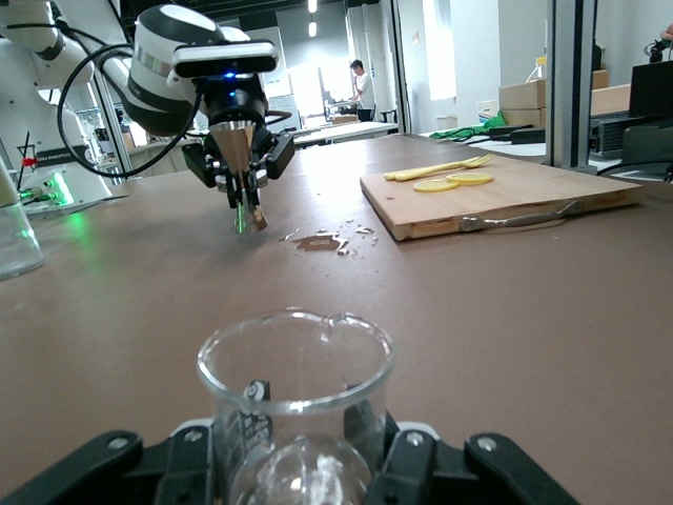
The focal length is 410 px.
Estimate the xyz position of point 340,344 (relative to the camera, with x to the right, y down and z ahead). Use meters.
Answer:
(0.000, 0.035, 0.159)

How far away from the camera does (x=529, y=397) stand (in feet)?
0.556

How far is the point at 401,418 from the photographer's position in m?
0.169

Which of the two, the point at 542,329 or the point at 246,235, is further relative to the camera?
the point at 246,235

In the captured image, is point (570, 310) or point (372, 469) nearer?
point (372, 469)

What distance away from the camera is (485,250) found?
332mm

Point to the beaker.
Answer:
(296, 395)

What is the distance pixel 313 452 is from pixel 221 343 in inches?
2.00

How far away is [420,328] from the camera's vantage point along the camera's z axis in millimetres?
235

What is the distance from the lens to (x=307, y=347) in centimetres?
16.2

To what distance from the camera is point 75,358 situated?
0.266 m

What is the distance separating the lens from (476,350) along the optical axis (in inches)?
8.09

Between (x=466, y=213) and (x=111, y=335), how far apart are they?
12.38 inches

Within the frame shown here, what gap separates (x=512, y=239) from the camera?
349 millimetres

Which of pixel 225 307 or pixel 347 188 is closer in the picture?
pixel 225 307

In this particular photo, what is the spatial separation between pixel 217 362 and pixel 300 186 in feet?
2.258

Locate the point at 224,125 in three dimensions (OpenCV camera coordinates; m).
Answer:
(-0.121, -0.136, 0.429)

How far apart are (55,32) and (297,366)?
0.950 metres
